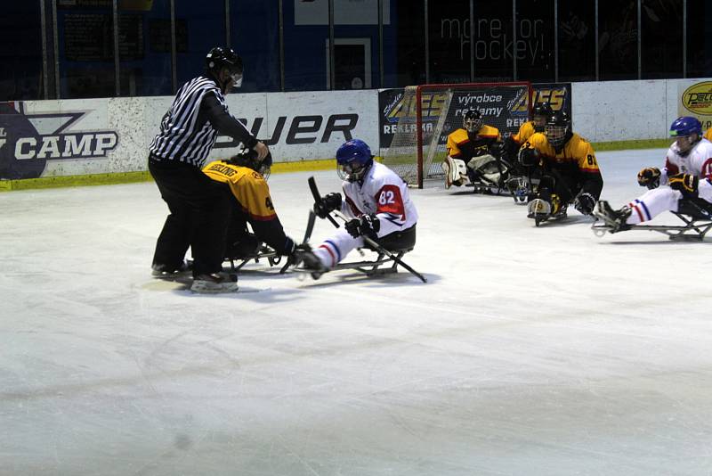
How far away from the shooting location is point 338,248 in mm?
13547

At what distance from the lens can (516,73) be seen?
38781 mm

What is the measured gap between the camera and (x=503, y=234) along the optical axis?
18.4 meters

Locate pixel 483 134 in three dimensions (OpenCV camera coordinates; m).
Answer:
(1.40, -1.14, 25.44)

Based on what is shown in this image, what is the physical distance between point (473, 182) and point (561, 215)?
5.33m

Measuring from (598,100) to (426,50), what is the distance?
2864 millimetres

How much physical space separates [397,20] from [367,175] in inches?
918

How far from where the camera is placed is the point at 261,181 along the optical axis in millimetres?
14086

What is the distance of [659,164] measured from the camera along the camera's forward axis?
31141 millimetres

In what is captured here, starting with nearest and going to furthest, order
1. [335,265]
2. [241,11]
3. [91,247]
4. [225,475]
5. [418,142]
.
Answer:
[225,475]
[335,265]
[91,247]
[418,142]
[241,11]

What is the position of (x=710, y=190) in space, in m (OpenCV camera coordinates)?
(2.53, -0.34, 16.56)

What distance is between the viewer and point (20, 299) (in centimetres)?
1311

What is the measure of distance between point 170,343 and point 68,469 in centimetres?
362

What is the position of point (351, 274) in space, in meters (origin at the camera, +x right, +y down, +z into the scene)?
(-0.03, 0.23, 14.53)

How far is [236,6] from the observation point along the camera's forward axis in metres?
34.0

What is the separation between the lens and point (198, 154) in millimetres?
13445

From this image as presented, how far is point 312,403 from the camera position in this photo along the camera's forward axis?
8.46 meters

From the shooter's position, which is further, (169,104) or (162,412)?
(169,104)

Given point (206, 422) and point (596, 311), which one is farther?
point (596, 311)

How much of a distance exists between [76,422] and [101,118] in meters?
21.2

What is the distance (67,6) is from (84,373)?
71.1 ft

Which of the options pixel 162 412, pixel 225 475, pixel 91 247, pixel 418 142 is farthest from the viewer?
pixel 418 142

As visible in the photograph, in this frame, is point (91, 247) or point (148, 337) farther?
point (91, 247)
